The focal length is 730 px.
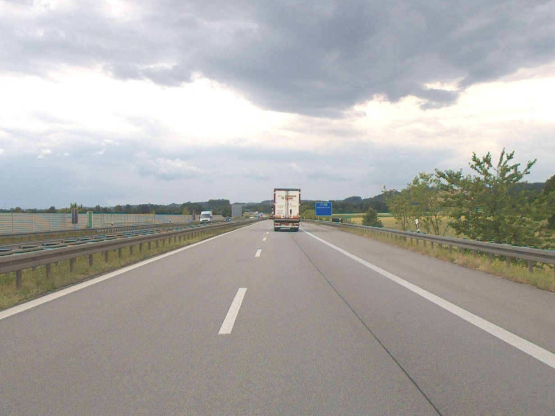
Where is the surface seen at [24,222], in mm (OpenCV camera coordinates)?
(-21541, 1170, 61974)

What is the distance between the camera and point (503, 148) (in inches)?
1492

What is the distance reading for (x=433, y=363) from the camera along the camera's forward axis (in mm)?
7575

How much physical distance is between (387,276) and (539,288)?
3873 mm

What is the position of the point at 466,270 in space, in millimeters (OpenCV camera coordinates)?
(5437, 1710, 20925)

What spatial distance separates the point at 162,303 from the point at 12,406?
22.3 ft

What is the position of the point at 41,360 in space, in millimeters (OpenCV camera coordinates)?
(-2459, 1517, 7578)

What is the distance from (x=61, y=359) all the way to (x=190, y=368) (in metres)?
1.43

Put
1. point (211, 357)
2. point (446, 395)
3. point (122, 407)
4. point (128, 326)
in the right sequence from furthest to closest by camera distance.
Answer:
point (128, 326) → point (211, 357) → point (446, 395) → point (122, 407)

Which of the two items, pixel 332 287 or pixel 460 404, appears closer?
pixel 460 404

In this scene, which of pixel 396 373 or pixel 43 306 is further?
pixel 43 306

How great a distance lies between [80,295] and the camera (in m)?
13.8

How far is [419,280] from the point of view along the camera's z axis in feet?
57.6

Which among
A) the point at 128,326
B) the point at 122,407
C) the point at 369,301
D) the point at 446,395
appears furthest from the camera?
the point at 369,301

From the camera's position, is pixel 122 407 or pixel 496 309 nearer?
pixel 122 407

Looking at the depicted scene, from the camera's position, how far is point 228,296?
13744mm

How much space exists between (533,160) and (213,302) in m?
29.9

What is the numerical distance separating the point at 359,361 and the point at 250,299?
585 cm

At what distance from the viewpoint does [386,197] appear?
74.1 meters

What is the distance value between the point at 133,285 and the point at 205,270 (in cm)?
415

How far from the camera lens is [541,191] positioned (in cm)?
3439

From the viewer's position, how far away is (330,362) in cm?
760

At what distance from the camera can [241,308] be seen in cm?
1197
